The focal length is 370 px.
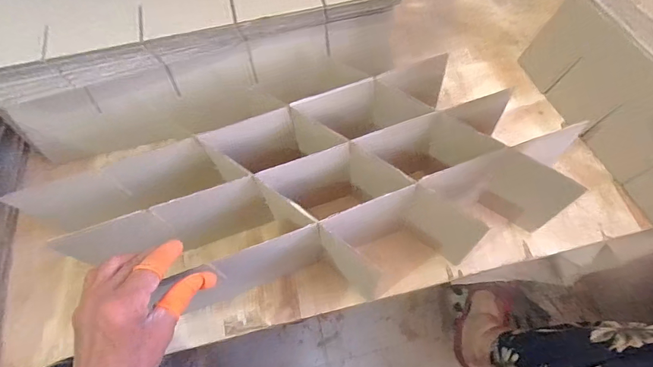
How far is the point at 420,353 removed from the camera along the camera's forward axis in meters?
0.73

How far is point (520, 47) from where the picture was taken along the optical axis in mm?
627

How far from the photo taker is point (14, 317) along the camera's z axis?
47.8cm

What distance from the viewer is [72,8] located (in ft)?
1.59

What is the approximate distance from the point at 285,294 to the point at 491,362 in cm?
32.8

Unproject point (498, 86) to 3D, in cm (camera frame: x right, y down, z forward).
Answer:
(28.7, -16.0, 59.6)

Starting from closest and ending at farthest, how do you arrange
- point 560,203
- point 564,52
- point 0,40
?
point 560,203
point 0,40
point 564,52

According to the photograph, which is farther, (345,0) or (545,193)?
(345,0)

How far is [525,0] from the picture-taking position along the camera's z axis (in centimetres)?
66.7

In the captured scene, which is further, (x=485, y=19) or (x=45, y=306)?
(x=485, y=19)

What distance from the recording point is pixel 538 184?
416 mm

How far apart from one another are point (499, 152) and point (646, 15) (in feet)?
1.02

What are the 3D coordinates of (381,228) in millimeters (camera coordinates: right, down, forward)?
(71, 58, 465)

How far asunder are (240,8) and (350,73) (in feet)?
0.60

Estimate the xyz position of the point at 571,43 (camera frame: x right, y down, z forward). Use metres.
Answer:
(0.369, -0.211, 0.534)

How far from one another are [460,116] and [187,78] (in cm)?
38.5

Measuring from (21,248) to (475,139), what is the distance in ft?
2.02

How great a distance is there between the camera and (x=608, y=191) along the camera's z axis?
503 mm

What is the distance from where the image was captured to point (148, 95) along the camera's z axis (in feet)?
1.79

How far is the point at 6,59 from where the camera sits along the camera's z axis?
0.45m

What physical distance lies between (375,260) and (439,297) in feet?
1.16

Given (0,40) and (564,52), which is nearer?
(0,40)

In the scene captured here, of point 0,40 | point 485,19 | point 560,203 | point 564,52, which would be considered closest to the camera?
point 560,203
